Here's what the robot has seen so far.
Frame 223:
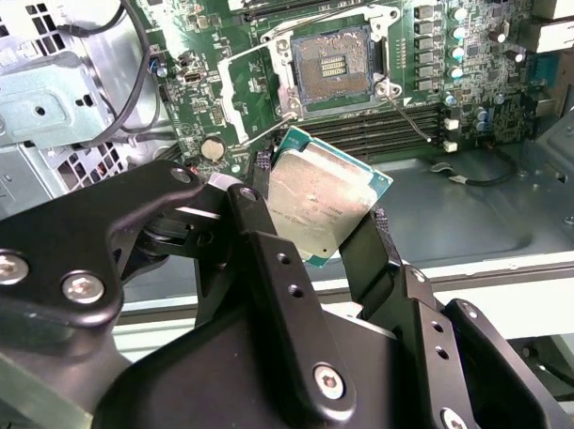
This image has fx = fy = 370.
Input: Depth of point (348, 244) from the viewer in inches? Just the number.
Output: 6.2
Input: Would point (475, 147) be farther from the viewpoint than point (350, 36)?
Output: yes
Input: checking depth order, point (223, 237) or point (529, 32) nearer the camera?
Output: point (223, 237)
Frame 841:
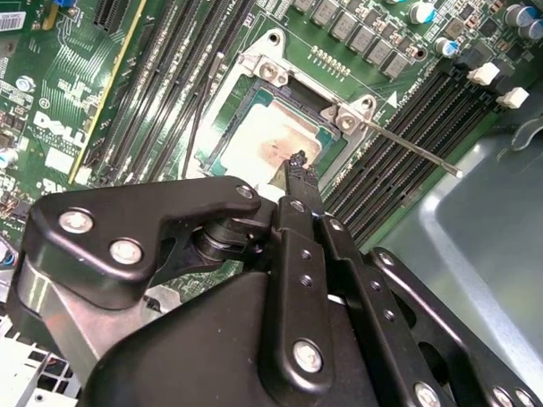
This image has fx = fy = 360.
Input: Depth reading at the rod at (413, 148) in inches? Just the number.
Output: 6.8
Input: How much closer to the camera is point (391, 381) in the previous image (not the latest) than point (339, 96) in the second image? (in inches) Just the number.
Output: 3.8
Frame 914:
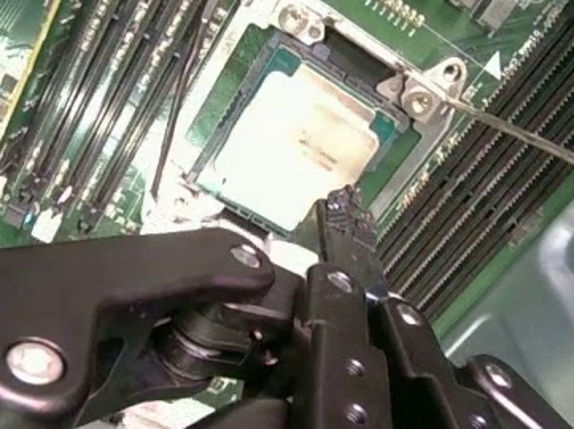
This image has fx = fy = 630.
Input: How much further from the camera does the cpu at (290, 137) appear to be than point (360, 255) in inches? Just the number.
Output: 2.1
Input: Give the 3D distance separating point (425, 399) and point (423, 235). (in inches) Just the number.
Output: 5.0
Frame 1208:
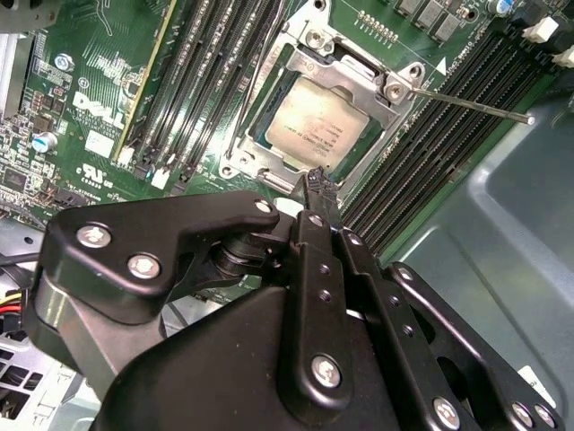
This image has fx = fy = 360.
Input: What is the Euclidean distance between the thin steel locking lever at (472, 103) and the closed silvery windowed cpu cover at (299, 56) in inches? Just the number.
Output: 2.9
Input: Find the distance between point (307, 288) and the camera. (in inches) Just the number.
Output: 3.3
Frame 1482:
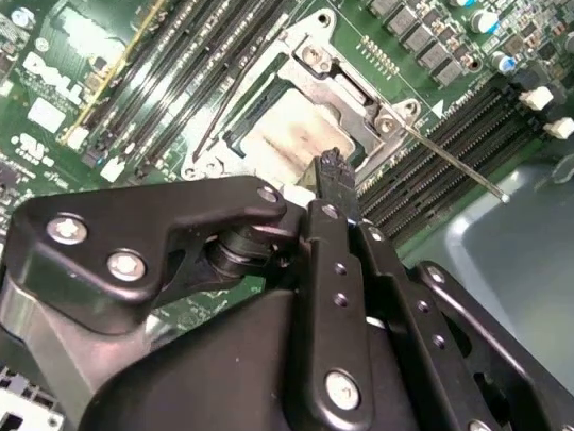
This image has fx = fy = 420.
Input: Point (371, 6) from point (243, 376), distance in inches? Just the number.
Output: 5.9
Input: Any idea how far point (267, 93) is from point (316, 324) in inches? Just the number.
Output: 5.3
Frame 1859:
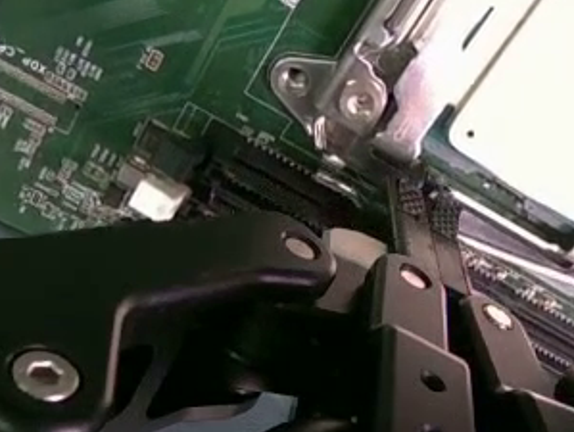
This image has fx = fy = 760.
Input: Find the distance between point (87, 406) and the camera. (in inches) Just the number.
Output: 2.9
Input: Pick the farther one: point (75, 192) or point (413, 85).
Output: point (75, 192)
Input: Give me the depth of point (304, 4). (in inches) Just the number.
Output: 5.7
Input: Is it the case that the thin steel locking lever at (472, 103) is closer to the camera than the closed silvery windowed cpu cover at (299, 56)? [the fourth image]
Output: yes
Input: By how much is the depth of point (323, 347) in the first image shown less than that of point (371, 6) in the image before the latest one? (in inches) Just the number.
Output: 3.7
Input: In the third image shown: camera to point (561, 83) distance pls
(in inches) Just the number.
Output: 7.8
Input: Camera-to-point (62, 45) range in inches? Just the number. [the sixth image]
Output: 6.0
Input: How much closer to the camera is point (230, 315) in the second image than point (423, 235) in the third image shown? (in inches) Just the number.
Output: 5.9
